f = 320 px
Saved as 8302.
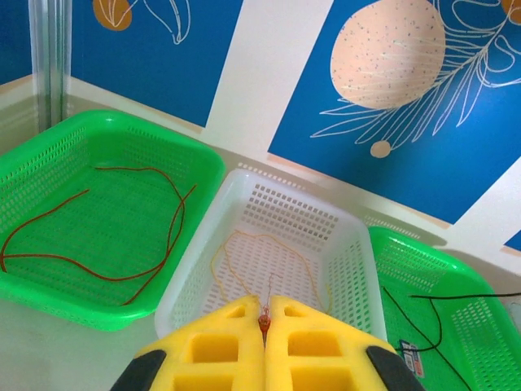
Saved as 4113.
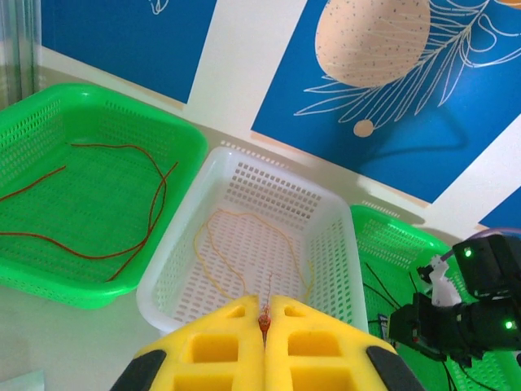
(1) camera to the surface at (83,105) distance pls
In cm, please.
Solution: 54.8 cm
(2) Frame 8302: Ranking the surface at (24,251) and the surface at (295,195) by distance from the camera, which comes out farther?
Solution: the surface at (295,195)
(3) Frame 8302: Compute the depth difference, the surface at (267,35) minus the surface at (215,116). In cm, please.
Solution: -8.4 cm
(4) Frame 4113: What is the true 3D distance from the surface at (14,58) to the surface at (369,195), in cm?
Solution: 68.7 cm
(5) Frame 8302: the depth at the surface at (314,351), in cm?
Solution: 7.3 cm
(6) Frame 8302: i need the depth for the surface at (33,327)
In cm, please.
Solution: 35.6 cm
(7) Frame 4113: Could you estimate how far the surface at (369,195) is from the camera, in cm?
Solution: 67.5 cm
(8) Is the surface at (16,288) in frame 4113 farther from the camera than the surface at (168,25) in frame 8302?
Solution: no
